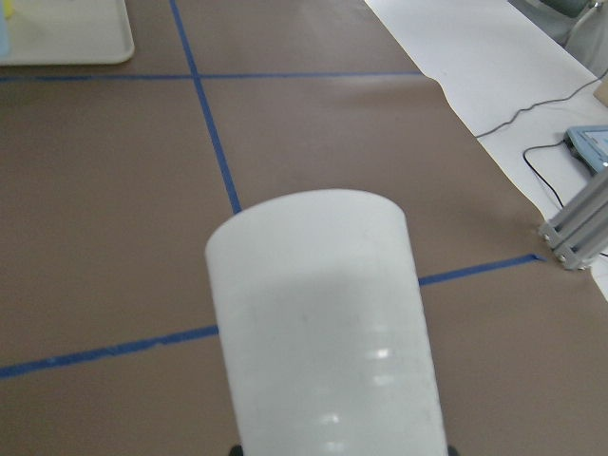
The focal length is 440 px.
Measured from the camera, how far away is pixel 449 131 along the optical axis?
679mm

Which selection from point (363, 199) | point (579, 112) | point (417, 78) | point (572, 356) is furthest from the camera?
point (579, 112)

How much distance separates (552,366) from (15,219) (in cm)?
56.0

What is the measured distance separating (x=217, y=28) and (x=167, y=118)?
0.833ft

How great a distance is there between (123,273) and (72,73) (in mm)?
330

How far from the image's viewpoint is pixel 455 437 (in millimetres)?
385

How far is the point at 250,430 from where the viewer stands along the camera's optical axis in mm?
130

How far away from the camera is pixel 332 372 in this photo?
12.1cm

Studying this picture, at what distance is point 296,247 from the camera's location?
5.08 inches

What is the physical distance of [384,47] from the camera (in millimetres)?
812

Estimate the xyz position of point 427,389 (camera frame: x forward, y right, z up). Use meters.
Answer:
(0.132, 0.037, -0.049)

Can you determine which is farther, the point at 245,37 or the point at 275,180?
the point at 245,37

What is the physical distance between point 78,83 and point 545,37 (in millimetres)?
1265

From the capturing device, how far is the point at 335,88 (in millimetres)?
692

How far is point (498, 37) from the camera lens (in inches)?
47.29

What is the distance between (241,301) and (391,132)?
56.2cm

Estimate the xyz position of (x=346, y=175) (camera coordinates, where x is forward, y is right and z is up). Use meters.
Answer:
(0.569, 0.053, 0.066)

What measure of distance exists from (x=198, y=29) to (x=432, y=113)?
0.405 meters

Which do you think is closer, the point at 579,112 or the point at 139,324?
the point at 139,324

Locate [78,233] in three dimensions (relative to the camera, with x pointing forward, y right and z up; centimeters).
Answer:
(43.5, -22.5, -0.7)

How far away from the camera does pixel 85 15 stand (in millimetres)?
677

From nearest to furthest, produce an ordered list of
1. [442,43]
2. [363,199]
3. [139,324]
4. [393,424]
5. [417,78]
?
[393,424], [363,199], [139,324], [417,78], [442,43]

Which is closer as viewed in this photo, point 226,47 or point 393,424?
point 393,424
